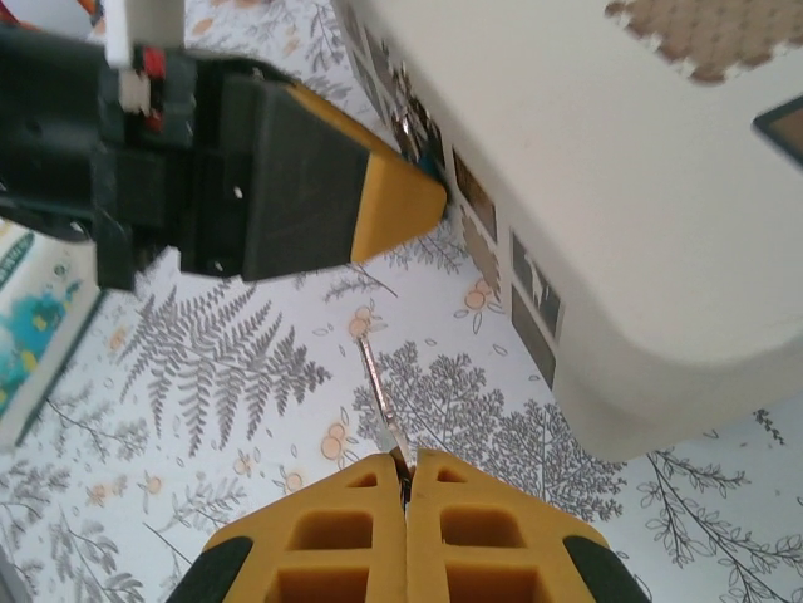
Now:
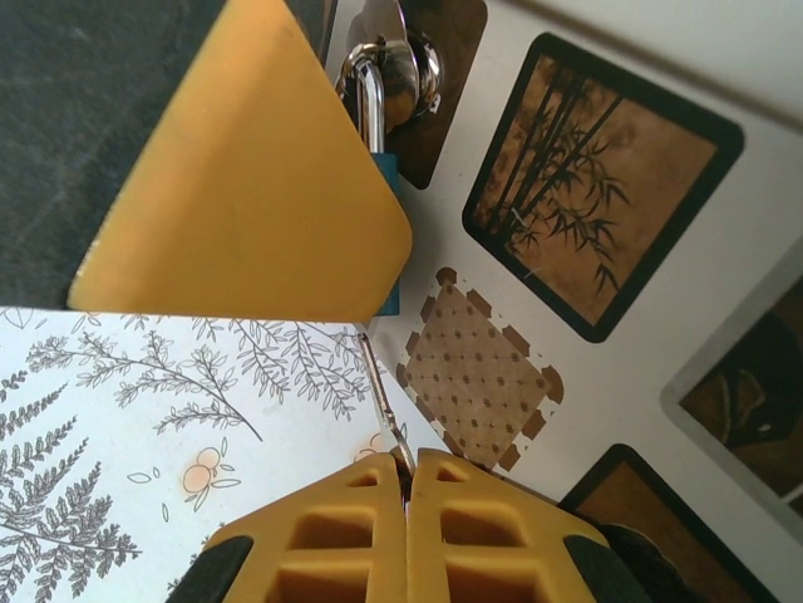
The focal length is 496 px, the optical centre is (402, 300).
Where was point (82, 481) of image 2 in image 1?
[285, 339]
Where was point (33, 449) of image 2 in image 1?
[250, 324]
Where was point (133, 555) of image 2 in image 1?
[328, 377]
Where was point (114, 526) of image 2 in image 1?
[312, 363]
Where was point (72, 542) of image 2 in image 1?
[289, 374]
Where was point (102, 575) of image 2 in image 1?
[312, 390]
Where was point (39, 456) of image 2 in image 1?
[255, 328]
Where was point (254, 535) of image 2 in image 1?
on the gripper
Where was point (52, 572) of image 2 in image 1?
[282, 391]
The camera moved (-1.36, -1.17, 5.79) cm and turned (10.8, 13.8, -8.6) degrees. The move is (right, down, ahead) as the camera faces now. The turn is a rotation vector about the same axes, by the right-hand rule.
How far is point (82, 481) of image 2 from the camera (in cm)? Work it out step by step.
In image 1: (285, 339)
Lens distortion: small
Corrected for the turn = (285, 339) rotated by (-10.8, -13.8, 8.6) degrees = (129, 414)
Parallax in y = 414 - 481 = -67 px
Pixels from centre = 414 - 300 = 114 px
Depth = (focal length * move down - pixels from centre * move ahead) / parallax = (496 * (-1.17) - 114 * 5.79) / (-67) = (-580.32 - 660.06) / (-67) = -1240.38 / (-67) = 18.5 cm
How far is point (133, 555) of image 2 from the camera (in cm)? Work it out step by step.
In image 1: (328, 377)
Lens distortion: small
Corrected for the turn = (328, 377) rotated by (-10.8, -13.8, 8.6) degrees = (172, 463)
Parallax in y = 463 - 555 = -92 px
Pixels from centre = 463 - 300 = 163 px
Depth = (focal length * move down - pixels from centre * move ahead) / parallax = (496 * (-1.17) - 163 * 5.79) / (-92) = (-580.32 - 943.77) / (-92) = -1524.09 / (-92) = 16.6 cm
